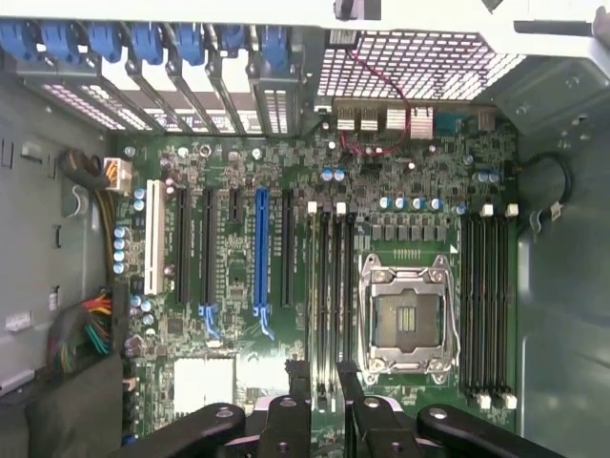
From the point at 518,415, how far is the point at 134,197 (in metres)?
0.36

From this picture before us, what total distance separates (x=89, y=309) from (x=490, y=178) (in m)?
0.32

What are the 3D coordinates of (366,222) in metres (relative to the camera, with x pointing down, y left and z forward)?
(-0.009, -0.050, 0.304)

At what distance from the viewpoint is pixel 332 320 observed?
30.0 centimetres

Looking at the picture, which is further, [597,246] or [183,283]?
[183,283]

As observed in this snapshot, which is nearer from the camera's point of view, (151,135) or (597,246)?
(597,246)

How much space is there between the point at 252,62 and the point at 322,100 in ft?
0.30

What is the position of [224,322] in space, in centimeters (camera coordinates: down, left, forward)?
(7.1, 6.3, 29.8)

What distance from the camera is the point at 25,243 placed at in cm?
21.1

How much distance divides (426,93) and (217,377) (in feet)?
0.85

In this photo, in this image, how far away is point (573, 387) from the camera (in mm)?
247

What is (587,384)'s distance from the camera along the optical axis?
0.23 metres

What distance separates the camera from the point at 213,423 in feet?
0.31

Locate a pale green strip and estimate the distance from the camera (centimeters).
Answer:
[314,295], 30.0 centimeters

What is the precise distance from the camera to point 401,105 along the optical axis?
275 mm

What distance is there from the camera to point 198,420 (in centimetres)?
9.5

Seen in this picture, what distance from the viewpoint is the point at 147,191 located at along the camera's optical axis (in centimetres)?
28.4

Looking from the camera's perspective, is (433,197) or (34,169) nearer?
(34,169)
